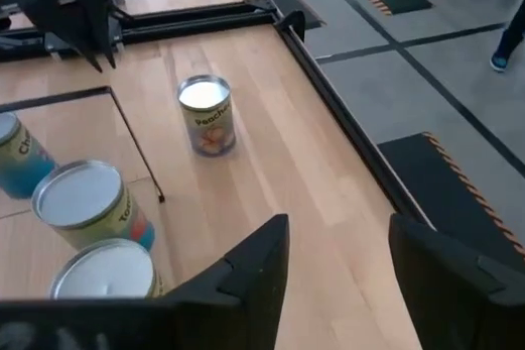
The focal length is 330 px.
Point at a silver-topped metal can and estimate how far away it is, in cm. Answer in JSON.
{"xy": [109, 272], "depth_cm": 24.0}
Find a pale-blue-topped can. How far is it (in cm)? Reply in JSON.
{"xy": [22, 162], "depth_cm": 39.0}
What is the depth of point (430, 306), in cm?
8.0
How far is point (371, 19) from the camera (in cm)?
246.4
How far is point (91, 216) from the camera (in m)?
0.262
